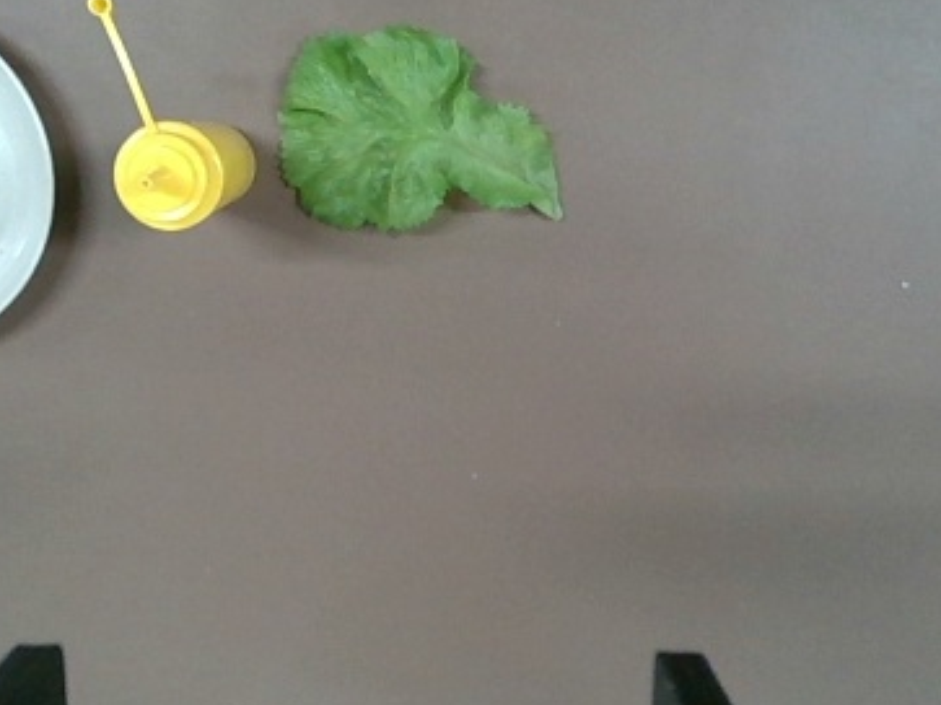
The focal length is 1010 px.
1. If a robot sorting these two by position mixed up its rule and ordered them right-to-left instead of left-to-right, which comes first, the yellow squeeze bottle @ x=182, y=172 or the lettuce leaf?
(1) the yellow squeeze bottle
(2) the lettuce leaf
(2) the lettuce leaf
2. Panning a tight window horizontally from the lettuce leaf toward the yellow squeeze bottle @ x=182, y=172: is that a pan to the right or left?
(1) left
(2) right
(1) left
